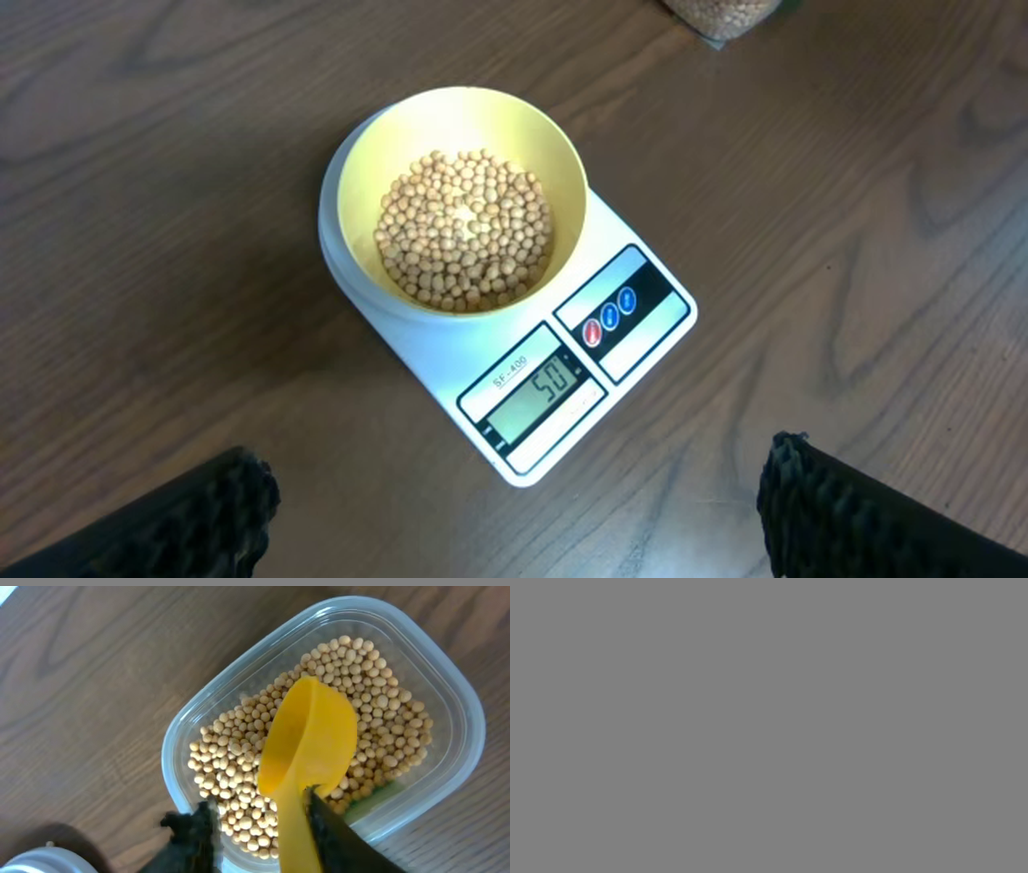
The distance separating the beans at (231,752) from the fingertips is 76mm.
